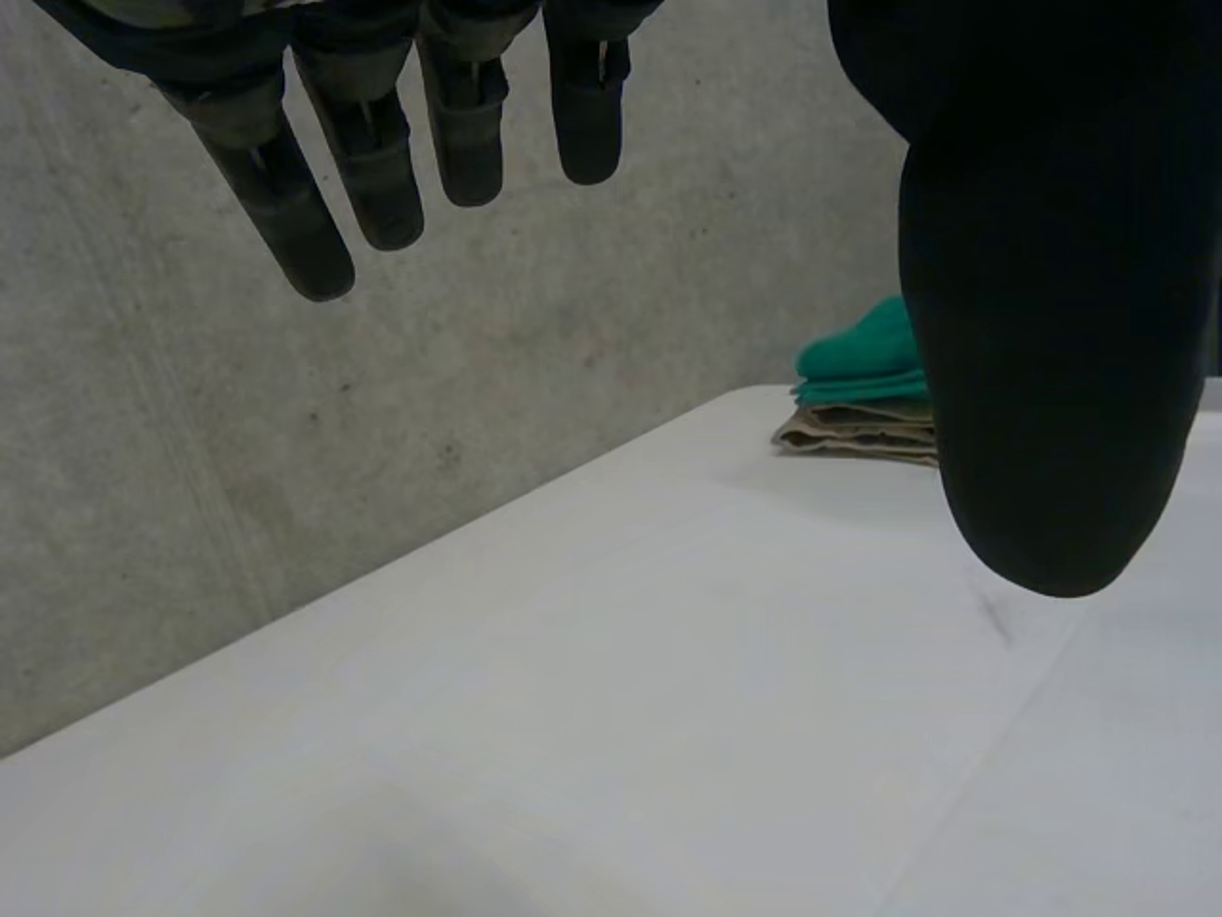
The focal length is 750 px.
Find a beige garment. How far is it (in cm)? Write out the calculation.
Location: (892, 428)
Opposite edges: (854, 456), (859, 404)
Size in pixels = √((859 − 854)² + (456 − 404)²) = 52 px
Actual size ≈ 4.4 cm
Distance from the camera = focal length × actual size / size in pixels = 750 × 4.4 / 52 = 63.5 cm
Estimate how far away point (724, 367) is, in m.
1.001
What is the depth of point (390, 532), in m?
0.712
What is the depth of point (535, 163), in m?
0.782
